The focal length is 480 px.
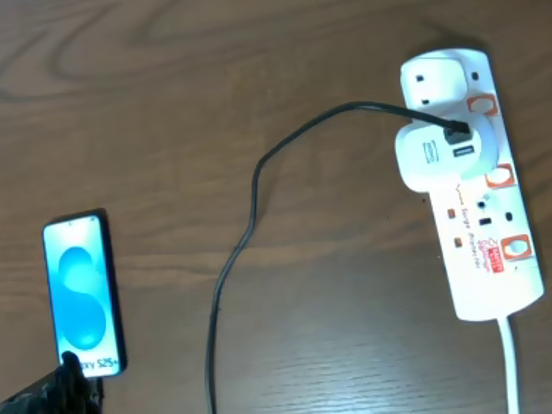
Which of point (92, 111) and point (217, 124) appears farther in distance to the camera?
point (92, 111)

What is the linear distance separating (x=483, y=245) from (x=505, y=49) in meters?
0.158

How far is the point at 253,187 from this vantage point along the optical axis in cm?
43.5

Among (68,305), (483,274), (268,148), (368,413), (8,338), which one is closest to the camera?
(483,274)

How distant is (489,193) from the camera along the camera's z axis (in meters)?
0.343

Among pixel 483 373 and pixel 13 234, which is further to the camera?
pixel 13 234

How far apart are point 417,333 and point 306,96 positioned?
0.732ft

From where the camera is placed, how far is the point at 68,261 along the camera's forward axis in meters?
0.495

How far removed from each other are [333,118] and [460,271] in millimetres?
167

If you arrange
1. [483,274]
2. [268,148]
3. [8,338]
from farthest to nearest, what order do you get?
[8,338] > [268,148] > [483,274]

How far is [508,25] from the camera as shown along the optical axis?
0.367 metres

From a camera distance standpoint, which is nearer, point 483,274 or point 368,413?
point 483,274

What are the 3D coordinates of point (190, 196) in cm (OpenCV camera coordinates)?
(-7.9, -1.0, 45.9)

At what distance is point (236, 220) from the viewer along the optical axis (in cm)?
44.2

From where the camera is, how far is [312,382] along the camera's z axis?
40.9 centimetres

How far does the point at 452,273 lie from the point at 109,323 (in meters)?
0.324

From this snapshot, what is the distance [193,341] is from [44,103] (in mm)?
296

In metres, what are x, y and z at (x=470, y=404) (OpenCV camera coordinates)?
(0.154, 0.157, 0.364)

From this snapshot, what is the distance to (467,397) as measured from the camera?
0.365m

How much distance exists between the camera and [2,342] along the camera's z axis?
53.0 cm

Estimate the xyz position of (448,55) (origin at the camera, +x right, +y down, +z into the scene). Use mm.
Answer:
(132, -116, 356)

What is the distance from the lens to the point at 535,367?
348 millimetres

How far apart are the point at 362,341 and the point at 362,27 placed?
268 millimetres
